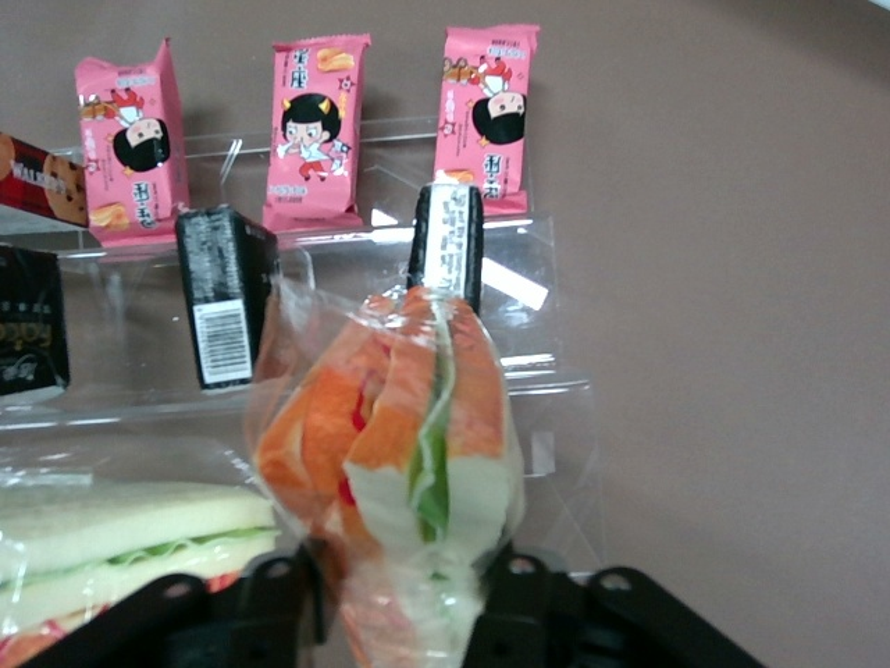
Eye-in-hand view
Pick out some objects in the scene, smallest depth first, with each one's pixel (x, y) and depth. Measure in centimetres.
1. white bread sandwich: [68, 553], 15.5 cm
2. black box with barcode: [228, 262], 21.7 cm
3. black box with barcode: [34, 348], 24.8 cm
4. pink snack packet: [486, 77], 29.5 cm
5. red cookie package: [38, 187], 29.5 cm
6. pink snack packet: [317, 89], 29.6 cm
7. pink snack packet: [131, 116], 29.9 cm
8. clear plastic display rack: [134, 405], 35.6 cm

